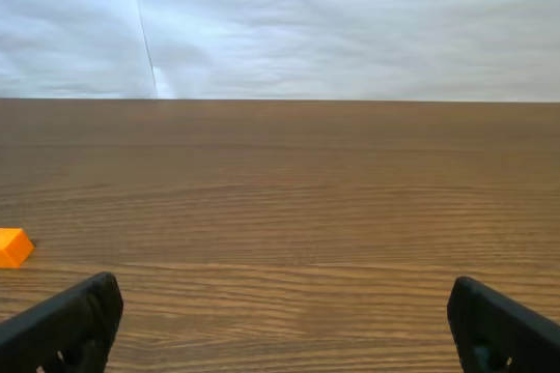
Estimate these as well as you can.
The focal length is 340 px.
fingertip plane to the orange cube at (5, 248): 6 in
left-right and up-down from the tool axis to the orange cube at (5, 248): Left 10 in; down 4 in
